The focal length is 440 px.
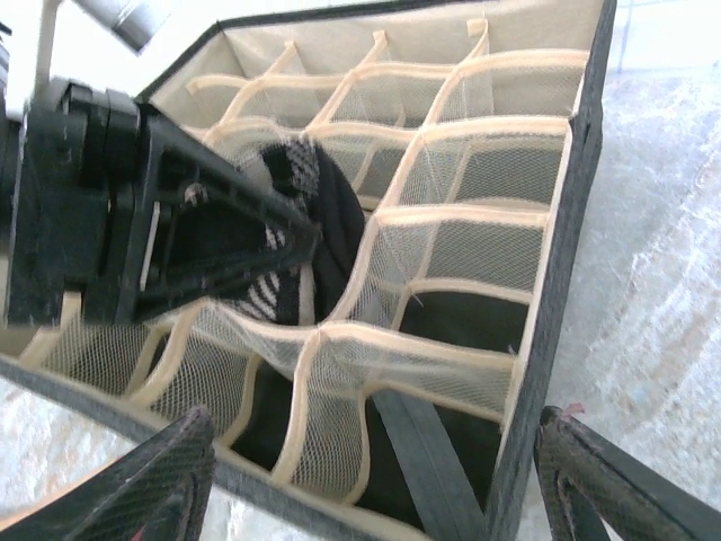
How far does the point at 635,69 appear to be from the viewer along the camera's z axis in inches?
14.10

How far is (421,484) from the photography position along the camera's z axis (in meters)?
0.202

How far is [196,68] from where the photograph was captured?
37.3cm

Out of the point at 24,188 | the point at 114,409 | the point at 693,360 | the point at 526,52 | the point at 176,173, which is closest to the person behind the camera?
the point at 24,188

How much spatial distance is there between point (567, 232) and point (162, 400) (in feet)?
0.592

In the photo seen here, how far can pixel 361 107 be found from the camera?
320mm

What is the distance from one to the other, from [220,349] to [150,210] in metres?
0.116

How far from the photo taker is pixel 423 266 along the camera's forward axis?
0.805ft

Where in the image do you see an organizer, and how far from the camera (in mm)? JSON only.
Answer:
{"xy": [563, 225], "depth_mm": 159}

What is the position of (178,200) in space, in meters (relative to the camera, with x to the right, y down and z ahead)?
(-0.061, -0.023, 0.143)

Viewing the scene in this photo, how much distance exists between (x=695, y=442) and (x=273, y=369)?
21.2 centimetres

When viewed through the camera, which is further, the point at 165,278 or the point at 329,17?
the point at 329,17

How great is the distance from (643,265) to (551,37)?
15.9cm

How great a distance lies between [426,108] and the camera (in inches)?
12.25

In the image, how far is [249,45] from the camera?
39.1 cm

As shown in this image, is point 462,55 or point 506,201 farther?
point 462,55

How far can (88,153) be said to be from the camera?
12.9 centimetres

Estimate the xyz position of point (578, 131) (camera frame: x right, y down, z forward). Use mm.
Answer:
(88, -57, 180)
